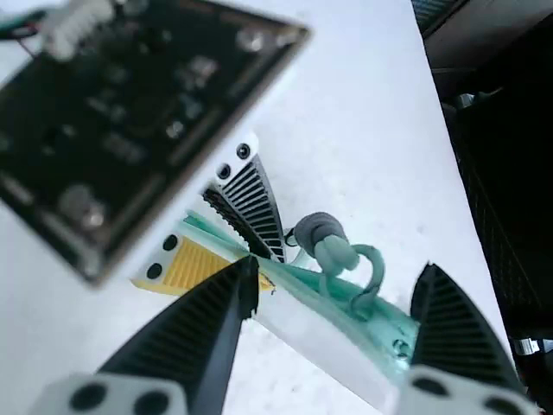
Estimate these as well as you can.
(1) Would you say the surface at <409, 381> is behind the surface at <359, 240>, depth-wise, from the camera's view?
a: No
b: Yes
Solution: a
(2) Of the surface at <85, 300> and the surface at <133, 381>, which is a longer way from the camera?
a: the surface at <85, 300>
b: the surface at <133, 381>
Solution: a
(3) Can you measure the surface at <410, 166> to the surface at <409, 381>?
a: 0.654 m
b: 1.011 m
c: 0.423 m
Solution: c
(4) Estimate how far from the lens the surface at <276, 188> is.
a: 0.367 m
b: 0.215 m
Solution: a
